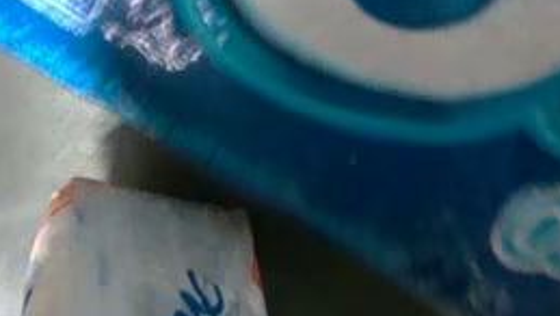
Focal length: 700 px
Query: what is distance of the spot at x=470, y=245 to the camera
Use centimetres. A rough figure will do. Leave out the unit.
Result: 7
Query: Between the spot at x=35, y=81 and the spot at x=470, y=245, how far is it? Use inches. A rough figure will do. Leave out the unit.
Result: 2
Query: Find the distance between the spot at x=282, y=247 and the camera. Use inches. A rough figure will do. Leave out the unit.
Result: 4
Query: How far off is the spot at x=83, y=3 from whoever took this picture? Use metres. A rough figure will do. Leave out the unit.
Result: 0.06
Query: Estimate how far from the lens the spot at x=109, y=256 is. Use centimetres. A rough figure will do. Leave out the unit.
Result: 7
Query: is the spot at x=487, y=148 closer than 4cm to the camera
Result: no
